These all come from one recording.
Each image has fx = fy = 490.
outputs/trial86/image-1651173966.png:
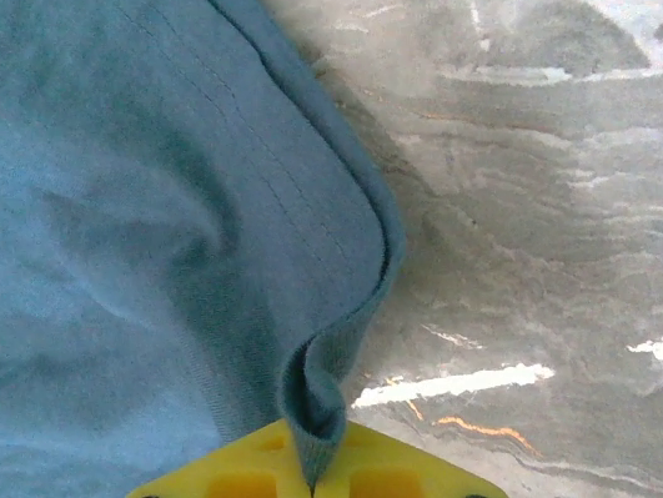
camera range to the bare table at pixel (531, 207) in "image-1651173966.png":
11.1 centimeters
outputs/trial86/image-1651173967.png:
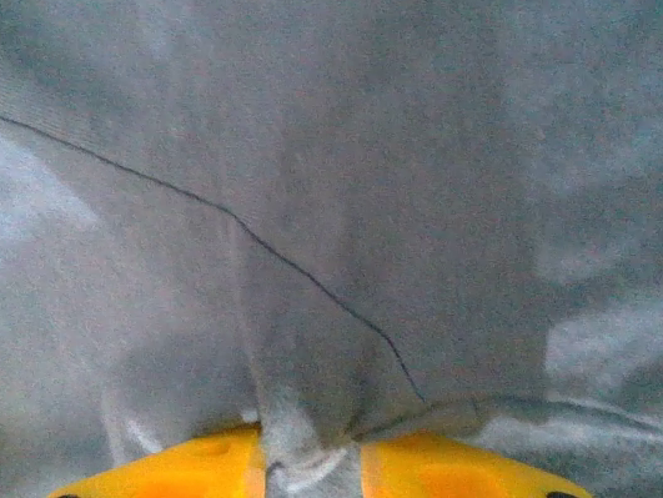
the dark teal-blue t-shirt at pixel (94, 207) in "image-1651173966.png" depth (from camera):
14.3 centimeters
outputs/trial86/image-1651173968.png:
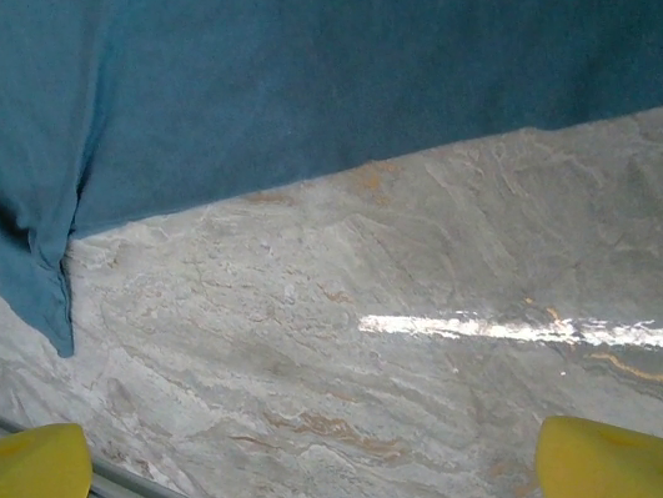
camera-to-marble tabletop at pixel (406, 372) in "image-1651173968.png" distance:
18.0 centimeters
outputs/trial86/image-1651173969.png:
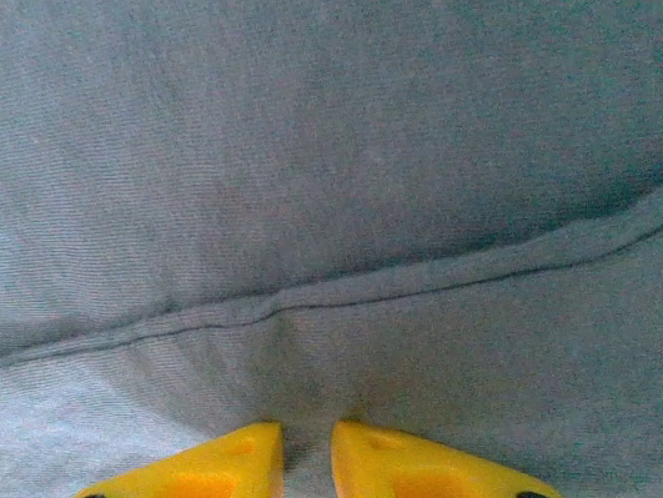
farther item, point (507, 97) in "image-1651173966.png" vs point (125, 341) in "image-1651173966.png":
point (125, 341) in "image-1651173966.png"
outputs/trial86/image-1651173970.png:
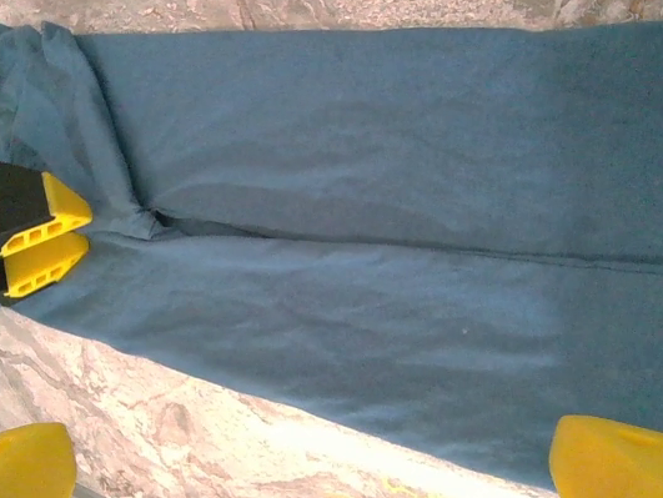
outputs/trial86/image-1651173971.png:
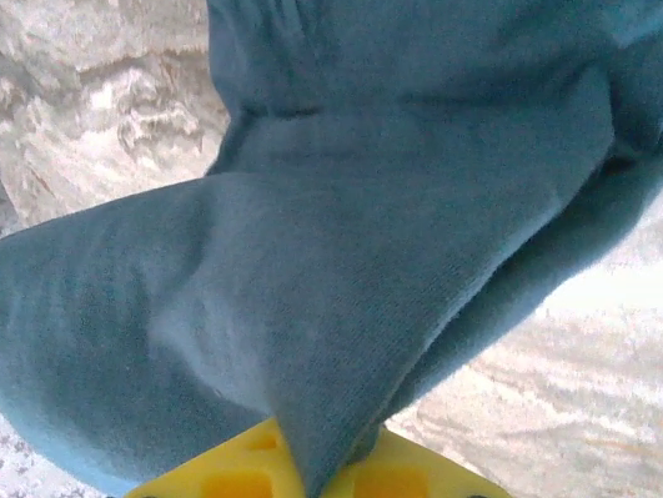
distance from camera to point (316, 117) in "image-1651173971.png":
25.1 centimeters
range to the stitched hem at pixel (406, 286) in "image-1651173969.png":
7.6 centimeters
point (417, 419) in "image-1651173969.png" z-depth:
8.7 centimeters
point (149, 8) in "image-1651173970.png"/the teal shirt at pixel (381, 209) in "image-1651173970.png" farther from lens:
point (149, 8) in "image-1651173970.png"
